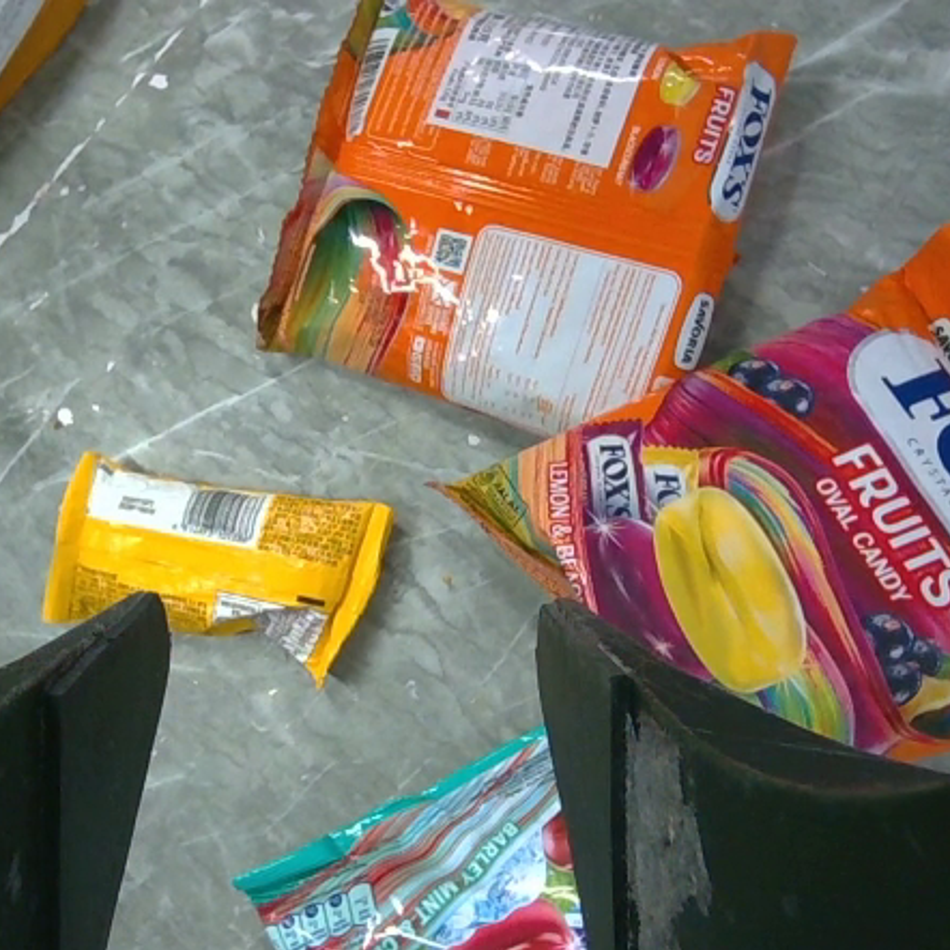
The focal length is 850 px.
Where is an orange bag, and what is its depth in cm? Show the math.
Pixel: (508, 235)
Edges: (314, 131), (734, 255)
Span in the image = √((734 - 314)² + (255 - 131)²) = 438 px
Real span ≈ 14.3 cm
Depth = focal length × real span / span in the image = 850 × 14.3 / 438 = 27.8 cm
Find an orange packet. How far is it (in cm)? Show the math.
Pixel: (819, 521)
Edges: (721, 362), (926, 754)
Span in the image = √((926 - 721)² + (754 - 362)²) = 442 px
Real span ≈ 11.5 cm
Depth = focal length × real span / span in the image = 850 × 11.5 / 442 = 22.1 cm
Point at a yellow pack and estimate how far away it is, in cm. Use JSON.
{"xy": [284, 568], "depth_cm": 28.7}
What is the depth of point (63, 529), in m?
0.322
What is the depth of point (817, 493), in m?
0.217
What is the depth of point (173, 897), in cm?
31.6
